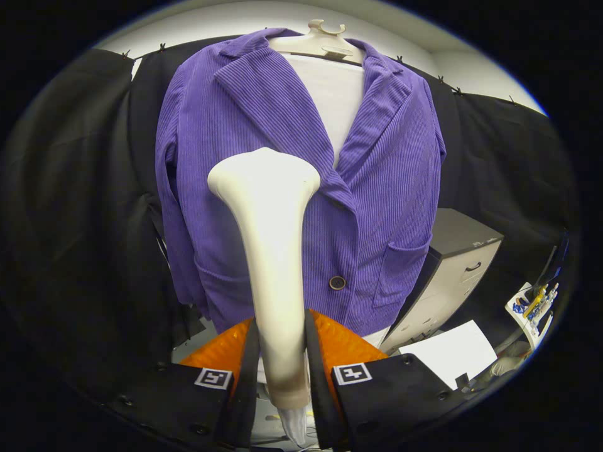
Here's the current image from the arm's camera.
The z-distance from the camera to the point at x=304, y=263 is 0.27m.
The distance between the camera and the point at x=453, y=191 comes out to 1.12m.
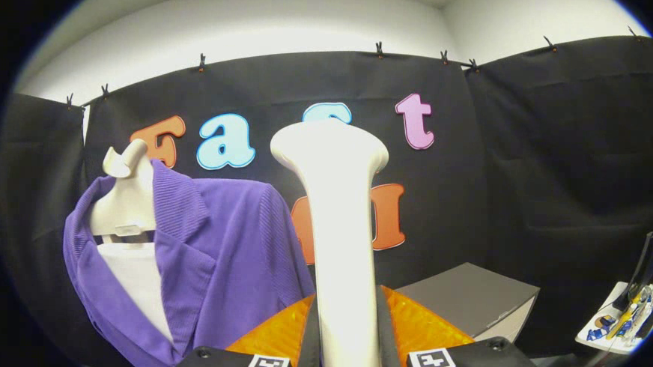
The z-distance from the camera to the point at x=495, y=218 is 1.07m.
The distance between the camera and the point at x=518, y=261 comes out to 0.92m.
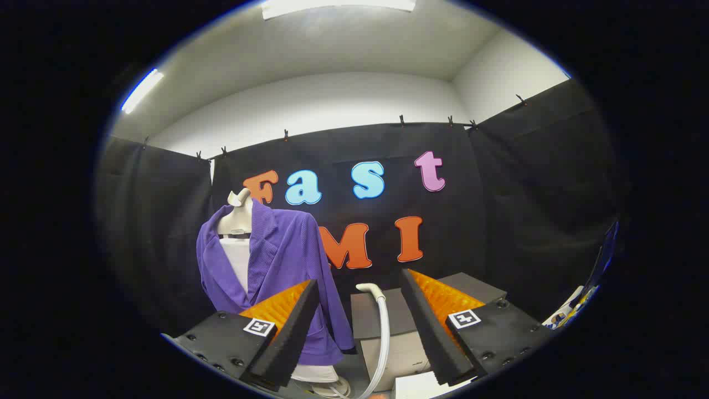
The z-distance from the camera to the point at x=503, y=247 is 0.92m.
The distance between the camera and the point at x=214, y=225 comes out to 0.42m.
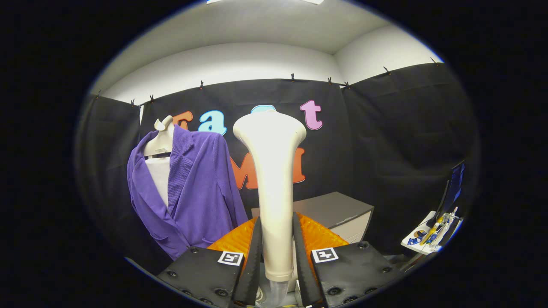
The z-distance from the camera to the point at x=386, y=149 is 0.91m.
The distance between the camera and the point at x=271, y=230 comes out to 0.11m.
